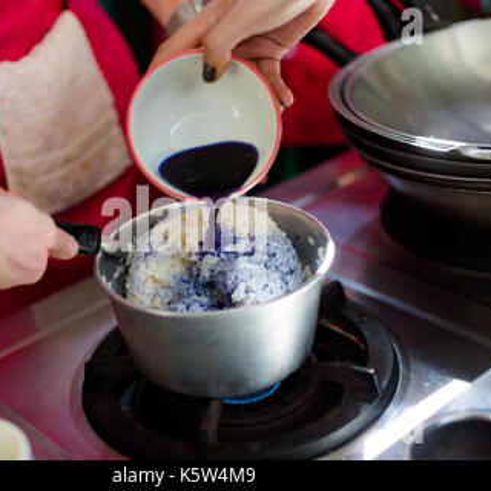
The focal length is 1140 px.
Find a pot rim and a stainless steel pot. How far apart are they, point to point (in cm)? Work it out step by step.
Pot rim: at (226, 310), depth ≈ 77.8 cm
Stainless steel pot: at (232, 330), depth ≈ 78.8 cm
Offset in the image plane ≈ 1.5 cm
Depth offset = 78.8 − 77.8 = 1.0 cm
Total distance = √(offset in the image plane² + depth offset²) = √(1.5² + 1.0²) = 1.8 cm
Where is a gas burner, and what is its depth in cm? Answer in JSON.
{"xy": [264, 416], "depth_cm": 84.3}
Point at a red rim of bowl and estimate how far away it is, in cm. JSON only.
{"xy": [189, 197], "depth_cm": 93.8}
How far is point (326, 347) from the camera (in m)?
0.92
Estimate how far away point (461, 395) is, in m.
0.84
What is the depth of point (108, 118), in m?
1.20
